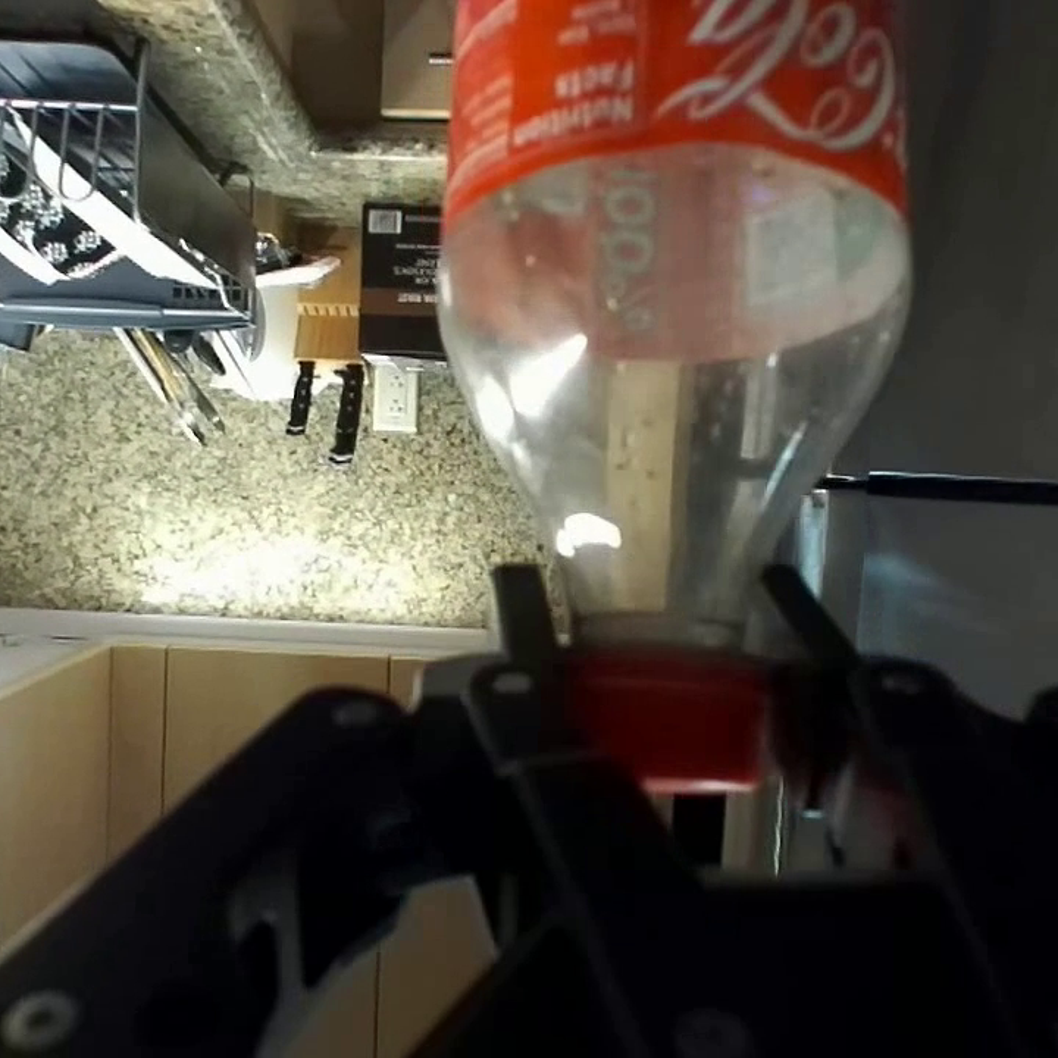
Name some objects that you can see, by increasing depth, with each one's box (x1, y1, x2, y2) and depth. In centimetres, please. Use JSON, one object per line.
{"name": "black box", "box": [359, 203, 445, 361], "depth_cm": 128.8}
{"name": "wooden cabinet", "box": [163, 649, 388, 1058], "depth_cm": 141.7}
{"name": "black-handled knife", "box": [328, 363, 366, 467], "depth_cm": 143.7}
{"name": "white electrical outlet", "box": [372, 363, 419, 433], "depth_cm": 166.2}

